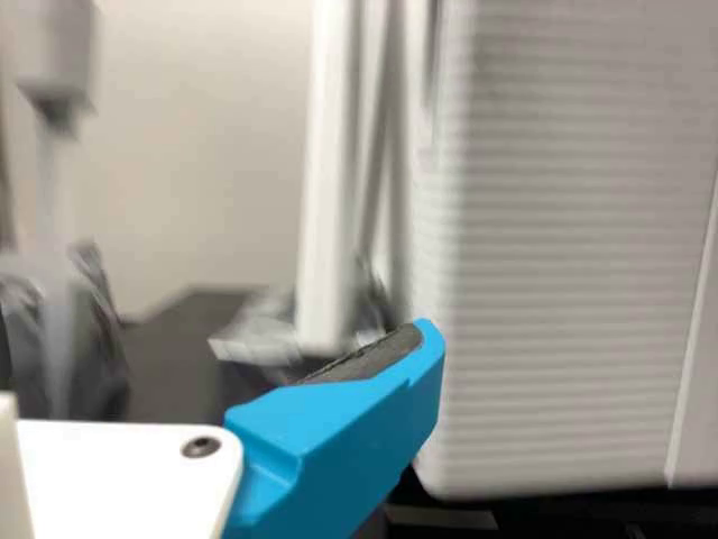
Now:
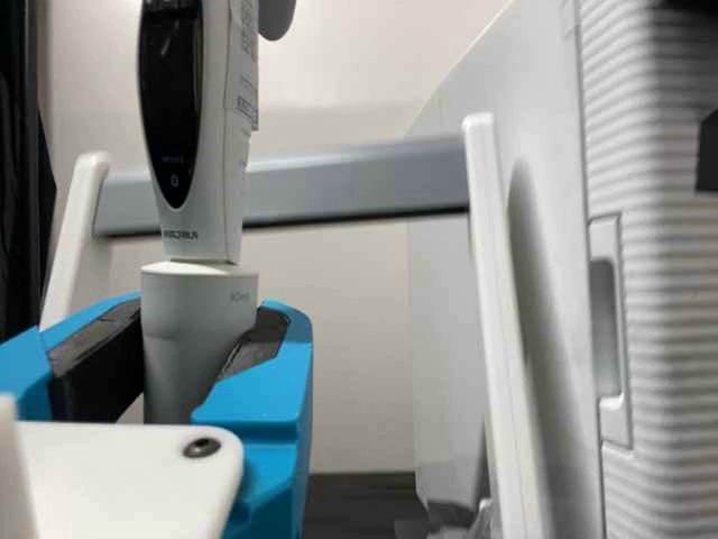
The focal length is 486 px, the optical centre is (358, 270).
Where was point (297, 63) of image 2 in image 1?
out of view
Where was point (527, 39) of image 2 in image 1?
out of view
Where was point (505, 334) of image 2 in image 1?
[335, 47]
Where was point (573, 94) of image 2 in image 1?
out of view
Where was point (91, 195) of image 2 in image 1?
out of view
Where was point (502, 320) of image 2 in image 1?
[333, 32]
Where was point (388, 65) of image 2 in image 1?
out of view
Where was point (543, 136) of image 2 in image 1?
out of view
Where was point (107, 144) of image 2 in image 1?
out of view
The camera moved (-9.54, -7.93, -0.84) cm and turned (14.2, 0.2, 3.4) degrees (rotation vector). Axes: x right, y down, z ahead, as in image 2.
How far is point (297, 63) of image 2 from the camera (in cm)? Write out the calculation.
Same point in image 1: out of view, so can't triangulate
Estimated depth ≈ 98.5 cm
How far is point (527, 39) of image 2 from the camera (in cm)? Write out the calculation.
Same point in image 1: out of view, so can't triangulate
Estimated depth ≈ 31.0 cm
